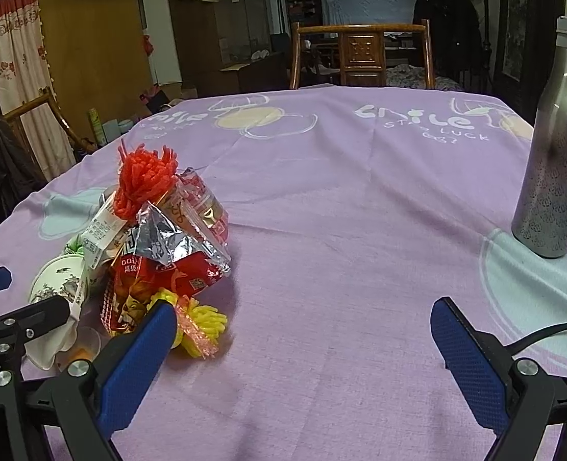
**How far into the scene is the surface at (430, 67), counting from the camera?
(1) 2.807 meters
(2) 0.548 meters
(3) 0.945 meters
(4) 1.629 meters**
3

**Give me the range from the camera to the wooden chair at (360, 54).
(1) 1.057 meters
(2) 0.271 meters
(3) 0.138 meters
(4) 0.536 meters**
1

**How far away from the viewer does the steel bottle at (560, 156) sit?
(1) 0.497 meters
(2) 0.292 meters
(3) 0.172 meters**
3

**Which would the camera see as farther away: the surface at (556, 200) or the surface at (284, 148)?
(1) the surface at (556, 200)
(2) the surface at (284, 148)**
2

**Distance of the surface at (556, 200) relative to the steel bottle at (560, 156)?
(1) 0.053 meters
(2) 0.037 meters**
2

